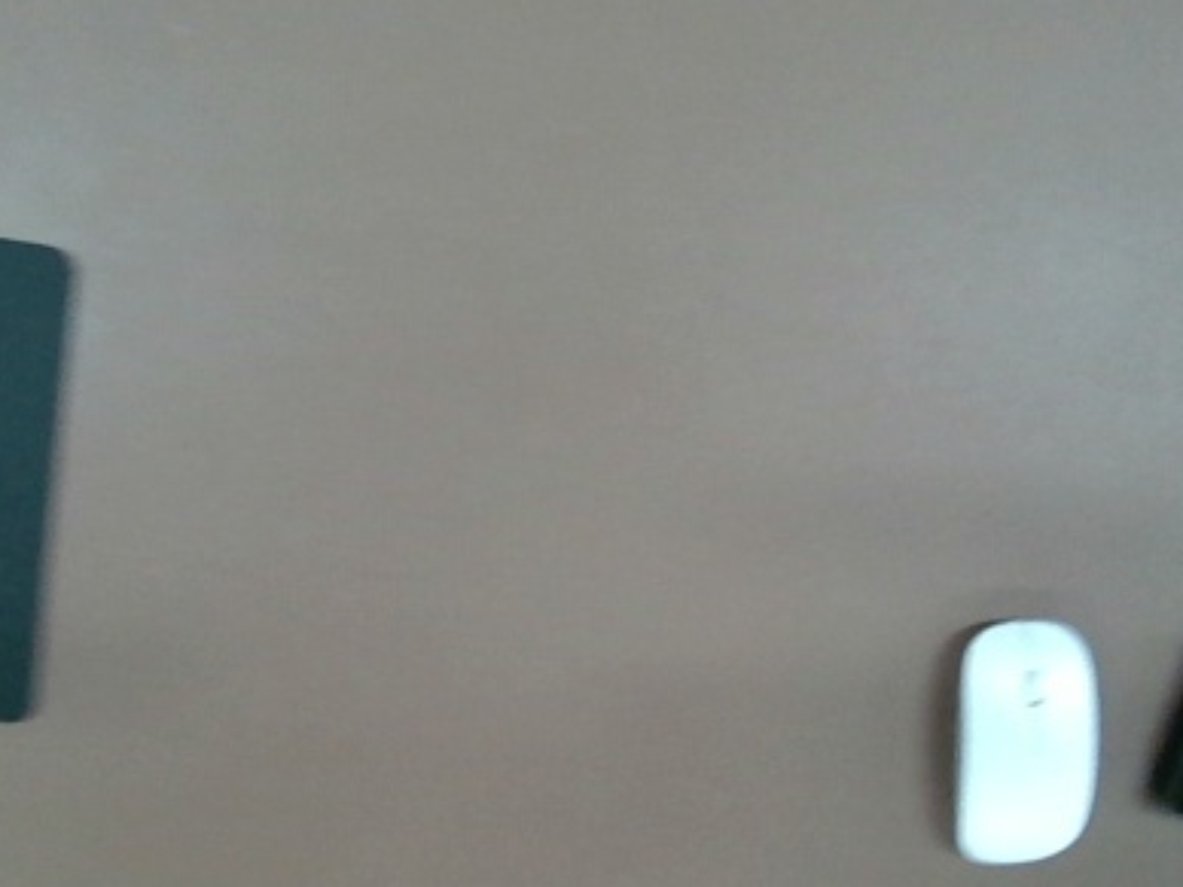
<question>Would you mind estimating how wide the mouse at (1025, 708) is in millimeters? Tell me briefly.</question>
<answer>The mouse at (1025, 708): about 62 millimetres.</answer>
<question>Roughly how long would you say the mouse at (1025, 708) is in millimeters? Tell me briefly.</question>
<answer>110 millimetres.</answer>
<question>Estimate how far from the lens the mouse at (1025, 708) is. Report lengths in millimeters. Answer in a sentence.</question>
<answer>The depth is 509 millimetres.</answer>
